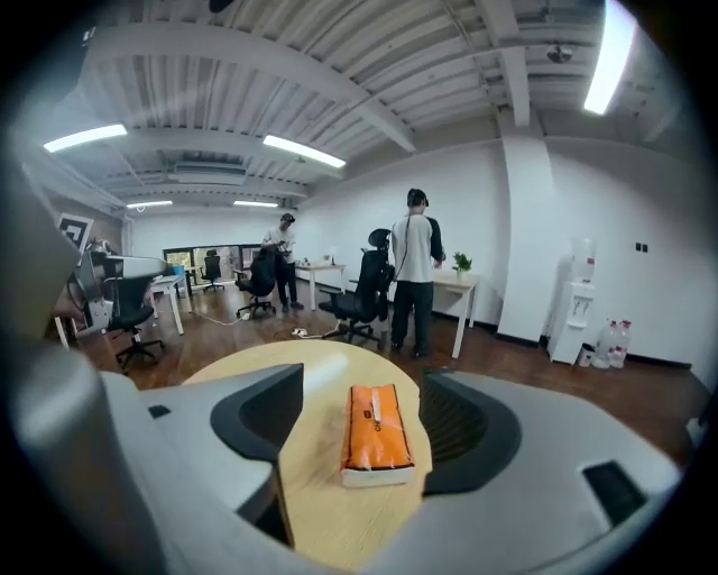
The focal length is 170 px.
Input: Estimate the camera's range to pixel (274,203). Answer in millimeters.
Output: Around 4325 millimeters
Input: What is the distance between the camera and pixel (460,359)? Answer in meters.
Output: Around 1.410 meters
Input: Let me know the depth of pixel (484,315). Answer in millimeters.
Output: Around 1951 millimeters
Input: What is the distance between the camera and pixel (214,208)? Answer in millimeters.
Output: Around 3644 millimeters
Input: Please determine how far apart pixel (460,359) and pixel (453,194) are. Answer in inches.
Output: Around 79.9 inches
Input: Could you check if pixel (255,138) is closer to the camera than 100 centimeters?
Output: No
